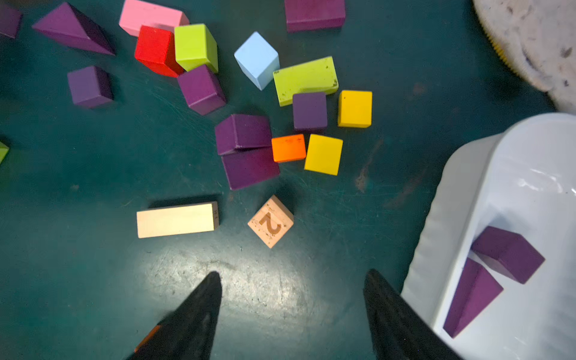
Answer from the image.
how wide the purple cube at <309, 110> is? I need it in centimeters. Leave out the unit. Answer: 3.0
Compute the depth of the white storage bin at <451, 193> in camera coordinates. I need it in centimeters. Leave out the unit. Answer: 17.2
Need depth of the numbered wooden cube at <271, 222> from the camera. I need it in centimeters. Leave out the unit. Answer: 17.9
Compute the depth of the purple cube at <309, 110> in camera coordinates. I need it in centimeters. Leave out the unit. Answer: 18.2
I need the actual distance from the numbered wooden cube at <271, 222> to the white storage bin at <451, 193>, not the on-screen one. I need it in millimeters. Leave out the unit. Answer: 157
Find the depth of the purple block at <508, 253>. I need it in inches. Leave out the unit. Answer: 6.8
